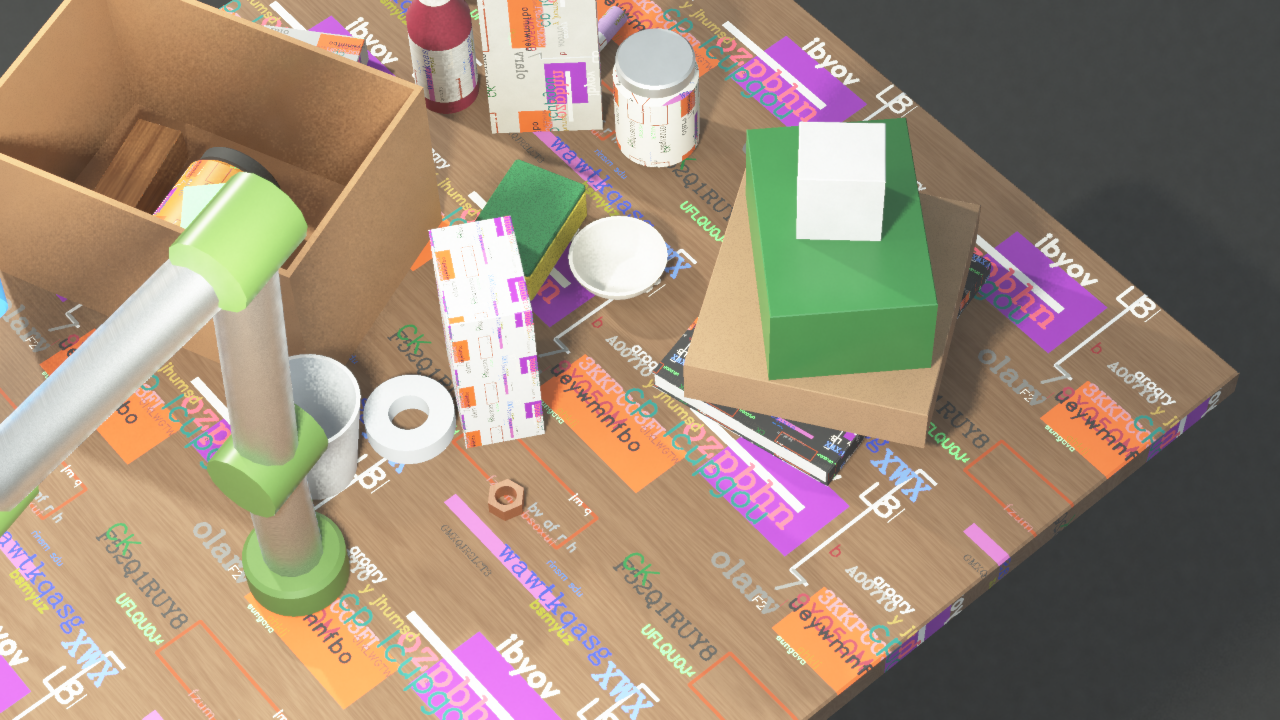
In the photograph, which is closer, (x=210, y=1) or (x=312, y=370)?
(x=312, y=370)

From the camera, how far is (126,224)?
2021mm

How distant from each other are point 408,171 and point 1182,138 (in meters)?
1.209

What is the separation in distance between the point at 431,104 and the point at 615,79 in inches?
7.08

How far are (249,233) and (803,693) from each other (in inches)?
22.76

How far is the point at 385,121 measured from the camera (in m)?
2.118

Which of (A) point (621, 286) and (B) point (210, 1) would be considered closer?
(A) point (621, 286)

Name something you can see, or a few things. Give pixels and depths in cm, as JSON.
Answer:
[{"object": "box", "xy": [840, 181], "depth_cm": 193.8}, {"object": "bowl", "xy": [618, 257], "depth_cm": 217.4}]

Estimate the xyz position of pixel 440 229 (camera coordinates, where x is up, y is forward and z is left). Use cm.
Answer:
(9.7, 199.1, 14.8)

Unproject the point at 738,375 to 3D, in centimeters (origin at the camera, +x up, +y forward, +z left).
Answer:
(-1.2, 203.3, -7.4)

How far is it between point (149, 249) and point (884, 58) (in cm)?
126.5

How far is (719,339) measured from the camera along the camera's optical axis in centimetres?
205.1

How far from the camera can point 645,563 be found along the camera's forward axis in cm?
201.9

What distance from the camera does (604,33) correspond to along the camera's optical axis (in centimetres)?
229.2

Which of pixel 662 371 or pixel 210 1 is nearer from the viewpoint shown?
pixel 662 371

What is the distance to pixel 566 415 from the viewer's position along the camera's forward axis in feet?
6.874

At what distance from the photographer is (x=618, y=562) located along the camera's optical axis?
6.628ft

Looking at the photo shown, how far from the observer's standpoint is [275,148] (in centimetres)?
223.0
